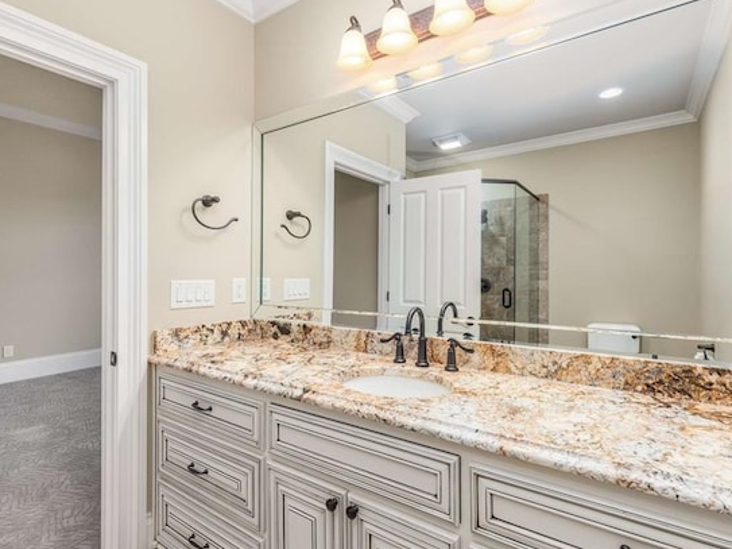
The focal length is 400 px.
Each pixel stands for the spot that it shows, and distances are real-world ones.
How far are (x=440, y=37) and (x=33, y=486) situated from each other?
3043 millimetres

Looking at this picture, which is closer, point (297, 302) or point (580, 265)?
point (580, 265)

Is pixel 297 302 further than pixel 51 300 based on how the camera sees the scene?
No

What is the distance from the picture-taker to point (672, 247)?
1.16 m

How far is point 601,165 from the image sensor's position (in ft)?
4.15

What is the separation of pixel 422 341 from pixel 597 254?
64 centimetres

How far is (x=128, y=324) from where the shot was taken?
5.21 ft

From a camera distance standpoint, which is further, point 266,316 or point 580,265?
point 266,316

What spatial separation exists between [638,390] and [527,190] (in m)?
0.70

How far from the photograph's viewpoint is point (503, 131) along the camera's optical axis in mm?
1458

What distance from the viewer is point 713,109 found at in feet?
3.65

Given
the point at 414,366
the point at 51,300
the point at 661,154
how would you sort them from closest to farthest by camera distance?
the point at 661,154, the point at 414,366, the point at 51,300

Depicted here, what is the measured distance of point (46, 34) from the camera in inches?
53.6

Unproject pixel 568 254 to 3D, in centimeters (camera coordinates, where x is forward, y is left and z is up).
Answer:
(132, -66, 7)

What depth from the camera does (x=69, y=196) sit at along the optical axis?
469cm

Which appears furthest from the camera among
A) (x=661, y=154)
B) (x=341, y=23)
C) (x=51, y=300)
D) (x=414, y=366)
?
(x=51, y=300)

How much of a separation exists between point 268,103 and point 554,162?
1.42 meters

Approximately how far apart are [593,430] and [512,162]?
0.94m

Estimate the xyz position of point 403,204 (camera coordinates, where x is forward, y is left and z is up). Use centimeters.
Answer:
(172, -16, 30)

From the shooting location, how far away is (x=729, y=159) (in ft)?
3.52

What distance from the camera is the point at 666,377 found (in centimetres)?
112

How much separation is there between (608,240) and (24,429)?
3922 millimetres

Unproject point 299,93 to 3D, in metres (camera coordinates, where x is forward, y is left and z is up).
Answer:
(1.93, 0.32, 0.88)
